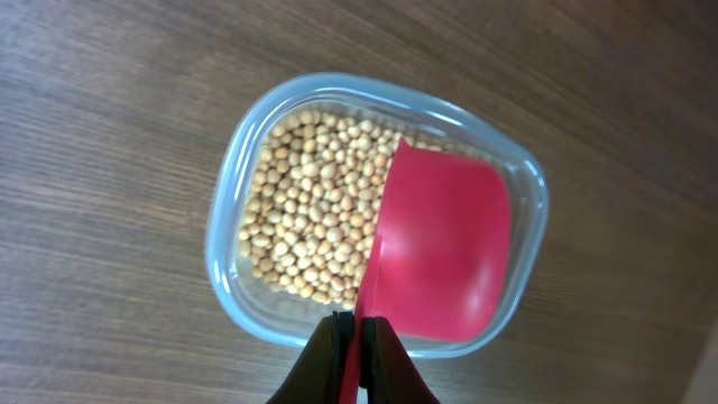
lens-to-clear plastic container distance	16.0 centimetres
